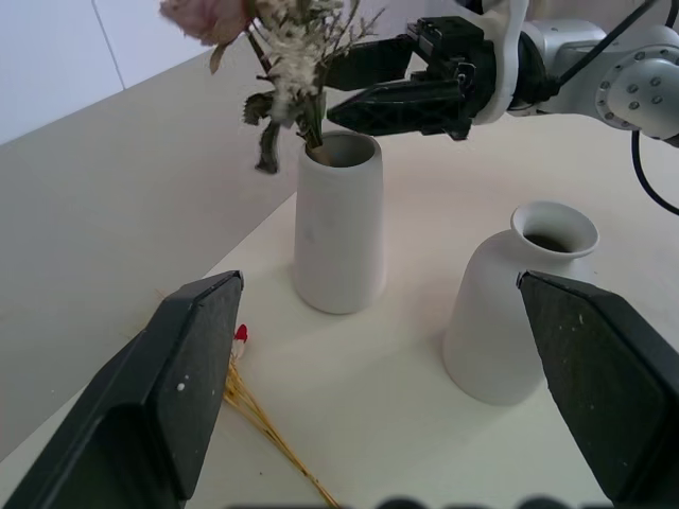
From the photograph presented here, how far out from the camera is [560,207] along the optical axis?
23.6cm

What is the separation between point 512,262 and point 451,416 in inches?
4.94

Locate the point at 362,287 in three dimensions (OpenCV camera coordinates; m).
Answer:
(0.018, 0.025, 0.337)

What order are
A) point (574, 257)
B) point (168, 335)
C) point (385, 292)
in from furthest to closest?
1. point (385, 292)
2. point (574, 257)
3. point (168, 335)

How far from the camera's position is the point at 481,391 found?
29.2 cm

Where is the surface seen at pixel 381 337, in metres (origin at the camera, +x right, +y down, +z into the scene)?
(0.034, 0.066, 0.338)

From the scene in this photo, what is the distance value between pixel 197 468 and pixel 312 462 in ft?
0.728

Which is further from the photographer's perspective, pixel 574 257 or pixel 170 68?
pixel 170 68

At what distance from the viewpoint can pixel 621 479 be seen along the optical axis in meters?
0.067

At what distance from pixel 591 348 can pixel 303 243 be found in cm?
25.2

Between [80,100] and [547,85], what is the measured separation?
2.084 feet

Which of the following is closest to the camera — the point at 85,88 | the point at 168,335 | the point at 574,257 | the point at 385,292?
the point at 168,335

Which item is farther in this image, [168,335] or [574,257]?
[574,257]

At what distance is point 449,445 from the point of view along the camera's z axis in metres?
0.278

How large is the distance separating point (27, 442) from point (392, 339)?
10.61 inches

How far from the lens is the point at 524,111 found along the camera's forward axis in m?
0.287

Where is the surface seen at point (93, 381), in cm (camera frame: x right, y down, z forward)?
(-3.7, 1.9, 6.1)

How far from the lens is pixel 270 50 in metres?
0.203

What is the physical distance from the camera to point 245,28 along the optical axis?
0.669ft

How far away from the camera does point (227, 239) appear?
420 mm

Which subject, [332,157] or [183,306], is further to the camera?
[332,157]

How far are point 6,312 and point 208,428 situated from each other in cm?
38.9

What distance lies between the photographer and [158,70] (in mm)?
703
